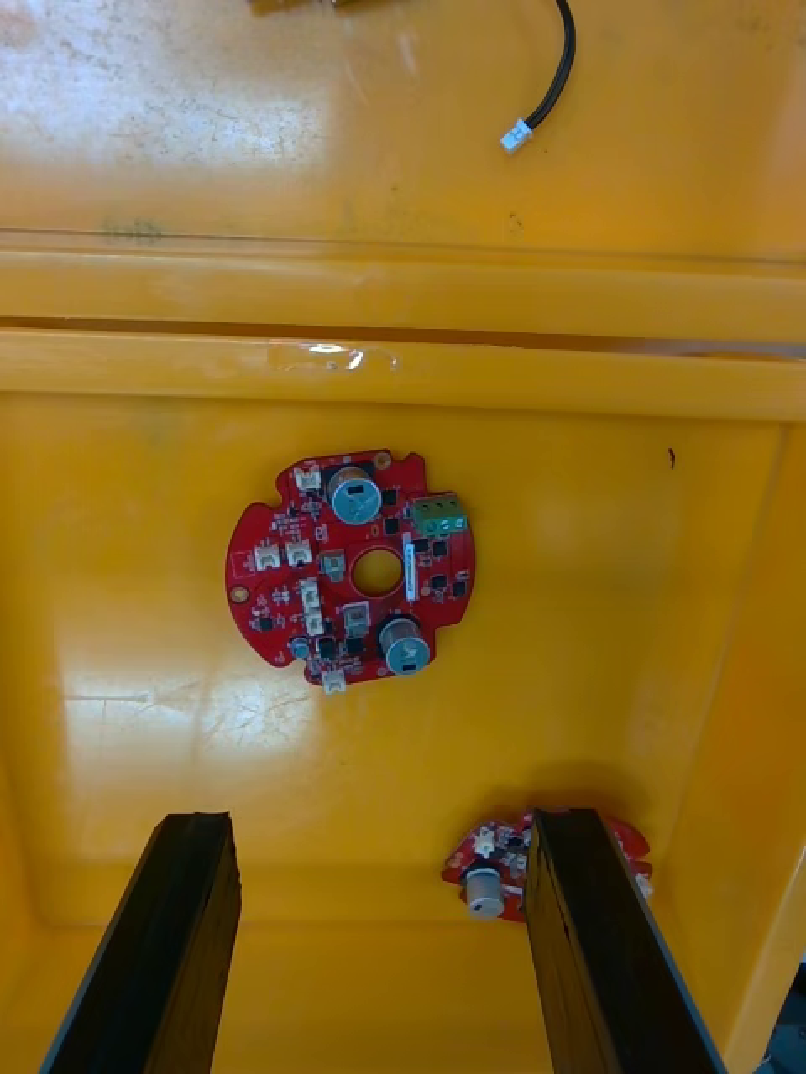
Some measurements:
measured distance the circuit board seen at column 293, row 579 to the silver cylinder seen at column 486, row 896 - 17 cm.
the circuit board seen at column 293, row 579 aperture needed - 9 cm.
